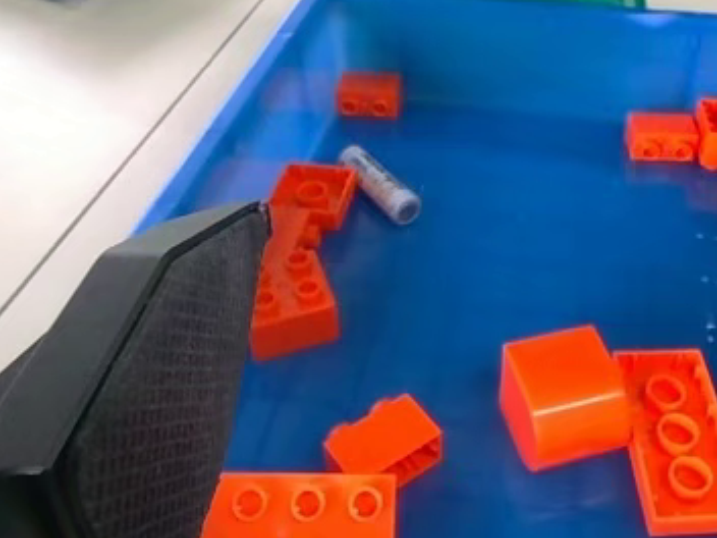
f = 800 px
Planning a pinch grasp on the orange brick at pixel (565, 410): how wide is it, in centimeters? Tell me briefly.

Something like 3.9 cm.

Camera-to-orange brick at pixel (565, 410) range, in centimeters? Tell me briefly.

Around 22.6 cm.

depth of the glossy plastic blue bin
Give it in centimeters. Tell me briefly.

That's 32.3 cm.

